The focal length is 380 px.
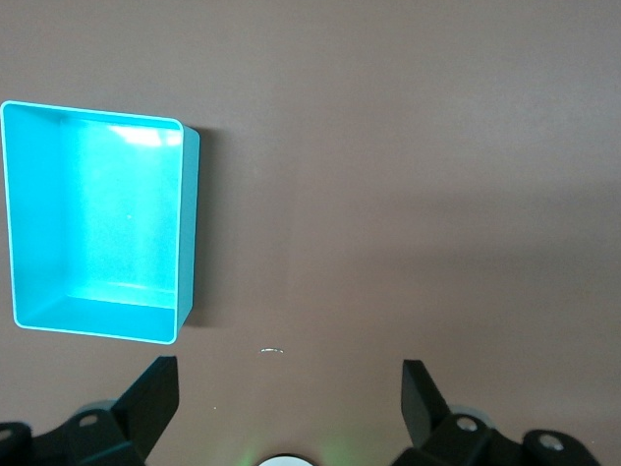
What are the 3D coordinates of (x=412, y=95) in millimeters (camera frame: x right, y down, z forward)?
(155, -208, 578)

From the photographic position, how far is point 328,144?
1.952 feet

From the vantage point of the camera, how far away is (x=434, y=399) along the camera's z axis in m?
0.118

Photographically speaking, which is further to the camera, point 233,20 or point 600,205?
point 600,205

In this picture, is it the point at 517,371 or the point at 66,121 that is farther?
the point at 517,371

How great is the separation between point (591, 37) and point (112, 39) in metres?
0.711

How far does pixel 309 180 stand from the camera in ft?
1.991

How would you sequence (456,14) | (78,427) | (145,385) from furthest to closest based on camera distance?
(456,14)
(145,385)
(78,427)

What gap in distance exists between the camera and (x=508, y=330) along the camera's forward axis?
0.649 metres

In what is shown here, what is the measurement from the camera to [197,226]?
62.6 cm

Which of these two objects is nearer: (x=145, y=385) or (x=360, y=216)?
(x=145, y=385)

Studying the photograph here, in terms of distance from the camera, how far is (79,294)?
655 mm

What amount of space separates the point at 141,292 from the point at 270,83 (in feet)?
1.338

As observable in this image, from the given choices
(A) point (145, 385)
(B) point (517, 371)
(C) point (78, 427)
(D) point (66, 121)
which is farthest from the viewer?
(B) point (517, 371)

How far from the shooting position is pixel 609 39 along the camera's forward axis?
556 millimetres

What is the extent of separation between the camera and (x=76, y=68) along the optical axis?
0.581 metres

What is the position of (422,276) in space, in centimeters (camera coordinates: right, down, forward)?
(18.7, 7.3, 63.4)

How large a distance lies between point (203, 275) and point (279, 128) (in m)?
0.273

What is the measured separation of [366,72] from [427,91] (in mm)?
97

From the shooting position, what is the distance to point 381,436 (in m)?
0.696

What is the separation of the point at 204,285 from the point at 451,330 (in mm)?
430

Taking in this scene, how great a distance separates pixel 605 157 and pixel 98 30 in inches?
31.55

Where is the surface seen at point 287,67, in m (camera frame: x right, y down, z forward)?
(-0.035, -0.249, 0.574)
